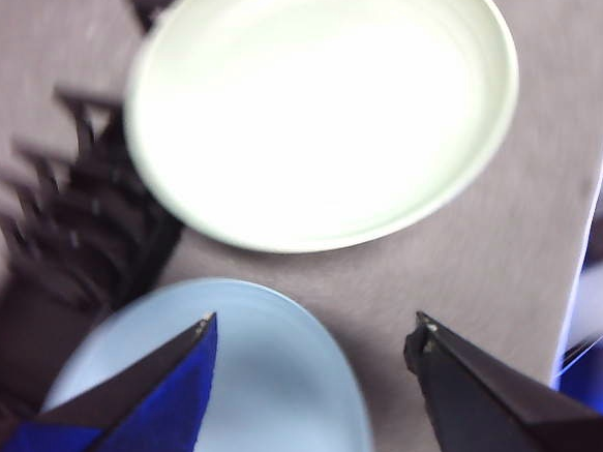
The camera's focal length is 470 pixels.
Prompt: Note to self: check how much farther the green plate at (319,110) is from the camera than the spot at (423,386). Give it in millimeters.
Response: Around 190 mm

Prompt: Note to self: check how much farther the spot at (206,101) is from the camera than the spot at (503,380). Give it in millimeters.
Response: Around 226 mm

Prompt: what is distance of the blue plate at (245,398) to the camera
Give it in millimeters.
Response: Around 292 mm

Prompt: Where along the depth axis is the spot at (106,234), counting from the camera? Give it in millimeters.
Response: Around 309 mm

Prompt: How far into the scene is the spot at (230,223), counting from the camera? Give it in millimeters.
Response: Around 285 mm

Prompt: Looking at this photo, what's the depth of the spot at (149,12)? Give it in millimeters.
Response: Around 390 mm

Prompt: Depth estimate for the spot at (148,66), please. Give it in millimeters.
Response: Around 301 mm

